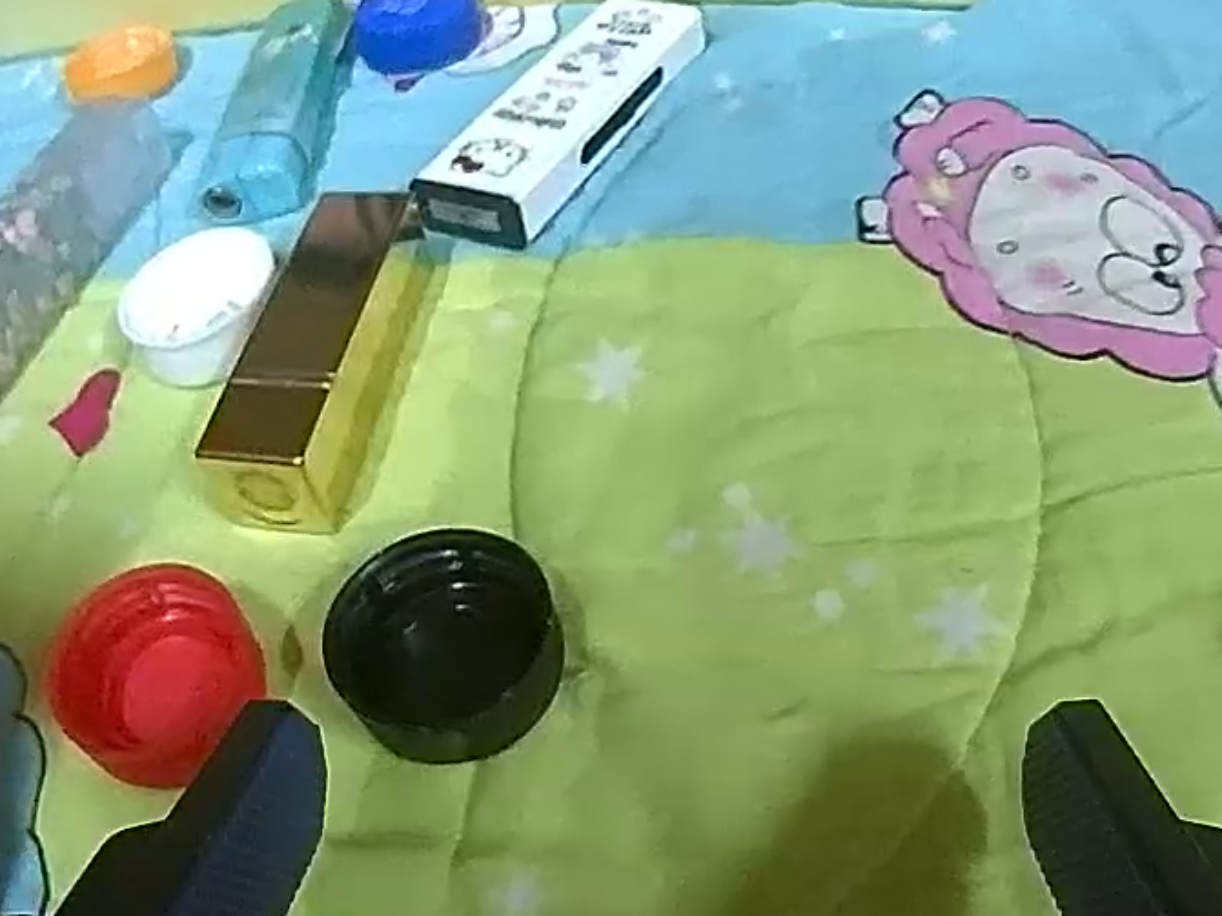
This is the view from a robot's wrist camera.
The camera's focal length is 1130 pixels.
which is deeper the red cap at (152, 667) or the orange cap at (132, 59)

I think the orange cap.

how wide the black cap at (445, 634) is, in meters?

About 0.030 meters, judging by the image.

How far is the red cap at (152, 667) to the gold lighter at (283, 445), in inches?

~1.5 inches

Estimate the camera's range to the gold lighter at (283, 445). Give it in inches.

It's roughly 6.1 inches from the lens.

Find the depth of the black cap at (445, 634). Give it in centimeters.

Maybe 14.1 centimeters.

